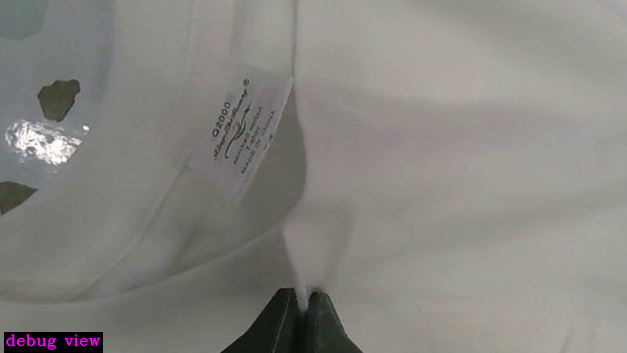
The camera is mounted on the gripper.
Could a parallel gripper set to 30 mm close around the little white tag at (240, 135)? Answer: yes
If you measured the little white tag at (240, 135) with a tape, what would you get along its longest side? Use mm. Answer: 34
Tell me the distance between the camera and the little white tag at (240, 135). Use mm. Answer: 134
